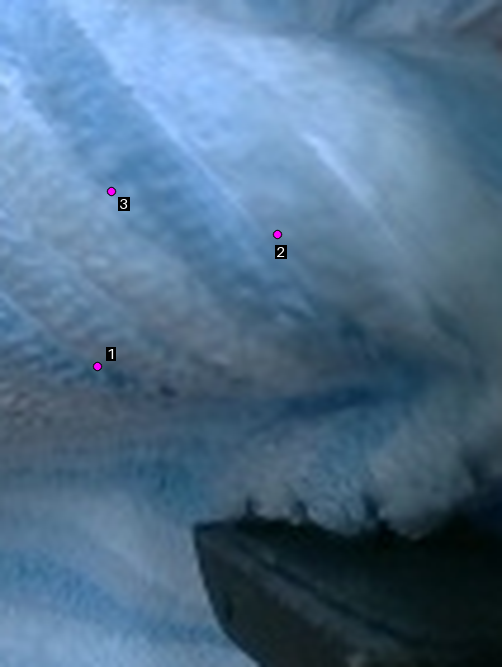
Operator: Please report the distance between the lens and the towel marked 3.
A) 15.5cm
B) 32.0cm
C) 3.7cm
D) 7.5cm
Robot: D)
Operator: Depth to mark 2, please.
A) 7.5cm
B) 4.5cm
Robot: A)
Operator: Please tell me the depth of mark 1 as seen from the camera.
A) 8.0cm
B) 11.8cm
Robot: A)
